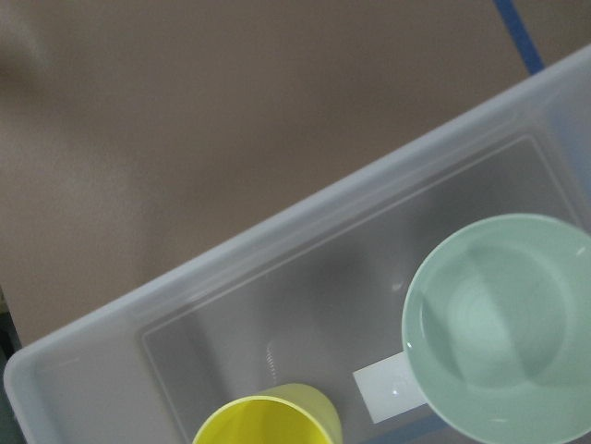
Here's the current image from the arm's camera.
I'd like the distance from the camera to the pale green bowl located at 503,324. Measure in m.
0.267 meters
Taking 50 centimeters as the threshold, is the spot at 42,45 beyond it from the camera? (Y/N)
N
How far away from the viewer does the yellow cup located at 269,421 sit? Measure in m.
0.283 meters
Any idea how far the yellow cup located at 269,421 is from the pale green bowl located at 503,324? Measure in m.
0.162 meters
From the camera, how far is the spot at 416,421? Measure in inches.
10.8 inches
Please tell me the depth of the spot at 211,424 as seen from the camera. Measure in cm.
23.3 centimeters
